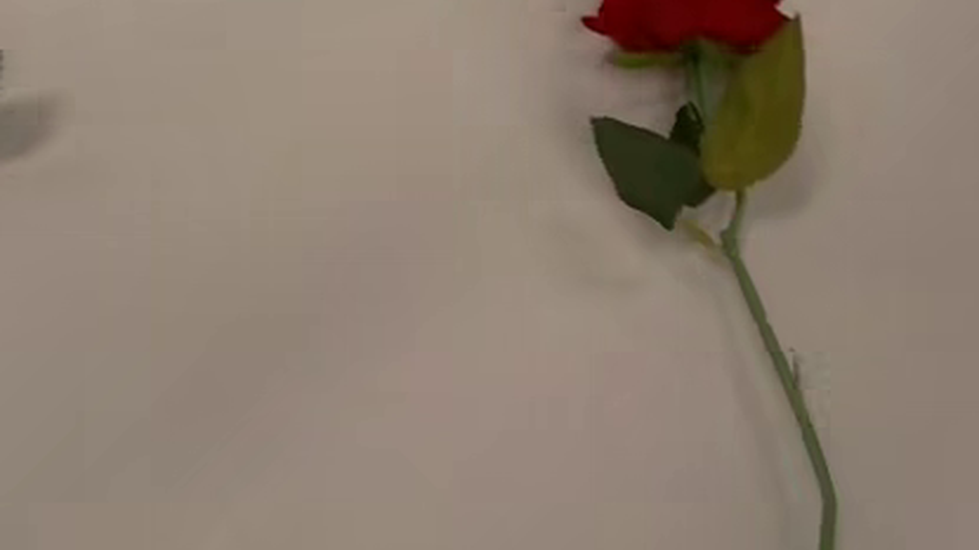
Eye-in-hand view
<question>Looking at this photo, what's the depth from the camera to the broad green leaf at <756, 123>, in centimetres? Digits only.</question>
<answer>37.3</answer>
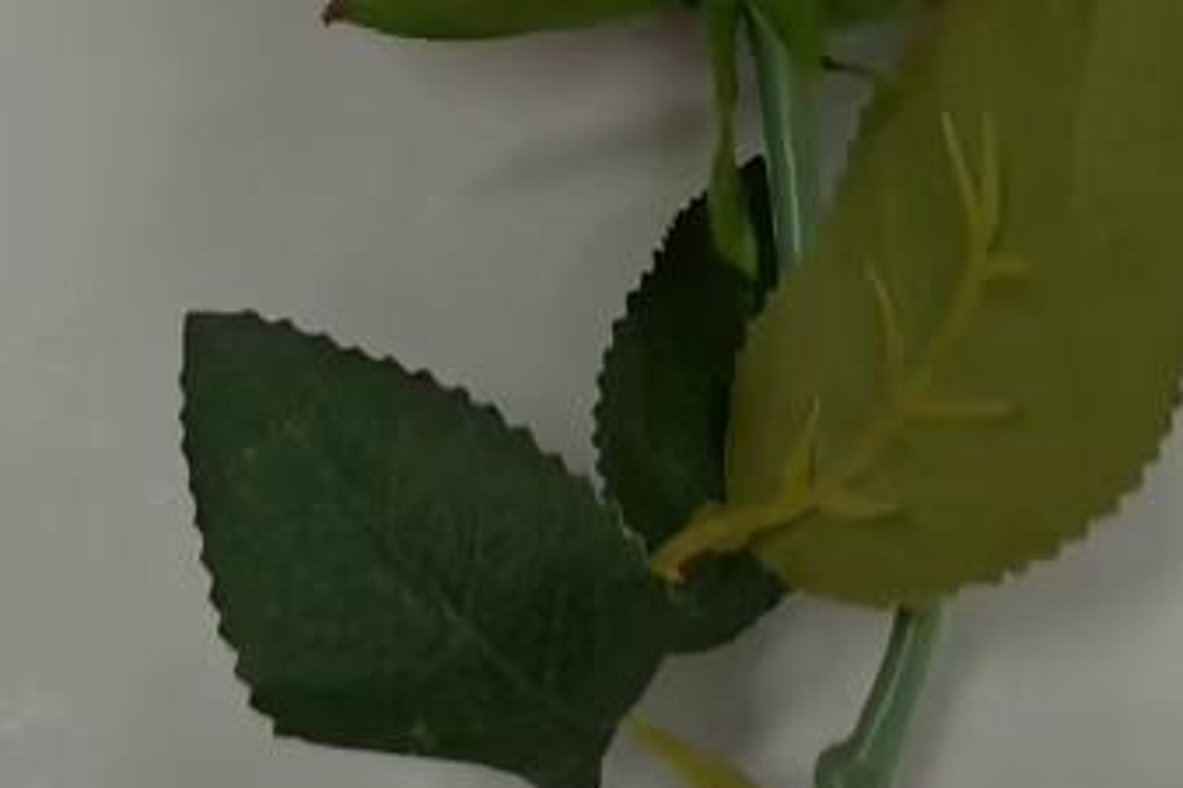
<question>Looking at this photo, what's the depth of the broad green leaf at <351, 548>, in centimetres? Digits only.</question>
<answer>10.8</answer>
